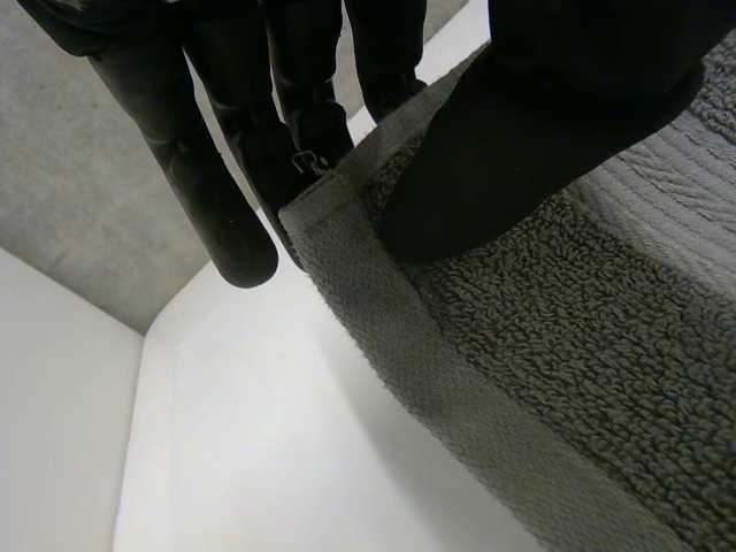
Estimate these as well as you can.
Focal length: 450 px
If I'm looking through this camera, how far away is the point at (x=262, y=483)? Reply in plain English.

The depth is 26.4 cm.

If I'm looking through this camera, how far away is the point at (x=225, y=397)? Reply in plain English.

The depth is 36.3 cm.

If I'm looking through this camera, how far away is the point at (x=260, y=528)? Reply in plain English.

The depth is 24.2 cm.

